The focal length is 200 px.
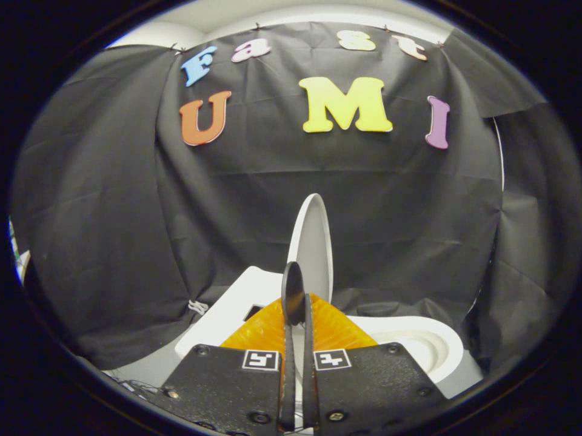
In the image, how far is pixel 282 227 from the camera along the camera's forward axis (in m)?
1.01

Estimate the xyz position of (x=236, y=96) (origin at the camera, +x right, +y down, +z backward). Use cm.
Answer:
(-30.4, -74.6, -81.8)

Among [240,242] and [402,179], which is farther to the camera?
[240,242]

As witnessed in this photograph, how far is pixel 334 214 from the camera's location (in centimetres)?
92.9

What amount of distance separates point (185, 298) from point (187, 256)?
0.44 meters

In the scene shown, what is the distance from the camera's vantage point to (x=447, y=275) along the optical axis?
81.2 centimetres

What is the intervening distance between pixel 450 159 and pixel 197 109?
4.592ft

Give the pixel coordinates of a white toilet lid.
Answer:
[312,242]

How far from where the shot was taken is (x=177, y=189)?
1.10 metres

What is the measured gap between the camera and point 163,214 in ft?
3.75

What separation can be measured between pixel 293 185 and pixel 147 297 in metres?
1.34

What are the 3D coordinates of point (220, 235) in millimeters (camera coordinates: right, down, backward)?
(-421, 120, -1108)

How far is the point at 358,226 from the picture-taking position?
92.7 cm

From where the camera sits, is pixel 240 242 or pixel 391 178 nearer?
pixel 391 178

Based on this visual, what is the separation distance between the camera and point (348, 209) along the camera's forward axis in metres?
0.91

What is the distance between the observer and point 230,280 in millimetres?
1216

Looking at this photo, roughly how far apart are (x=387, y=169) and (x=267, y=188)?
592 mm
